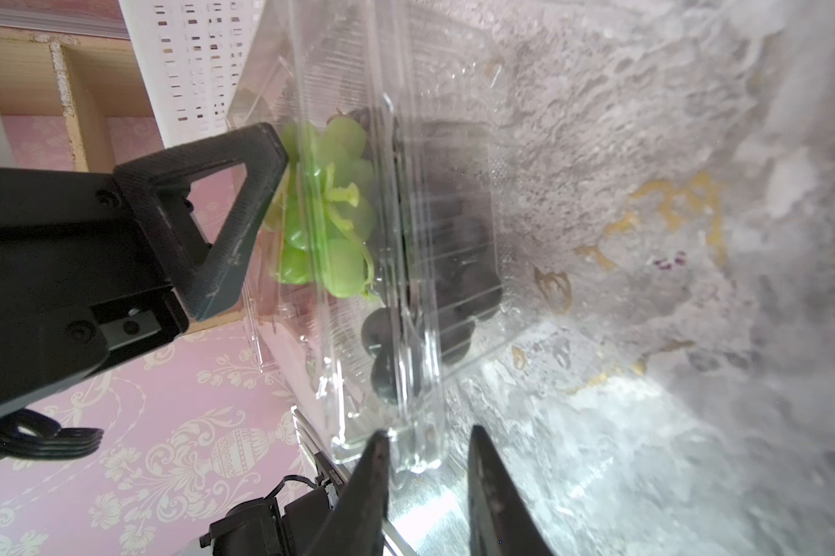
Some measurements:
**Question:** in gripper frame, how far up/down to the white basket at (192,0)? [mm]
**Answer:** up: 122 millimetres

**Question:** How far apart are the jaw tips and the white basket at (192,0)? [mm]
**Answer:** 256 millimetres

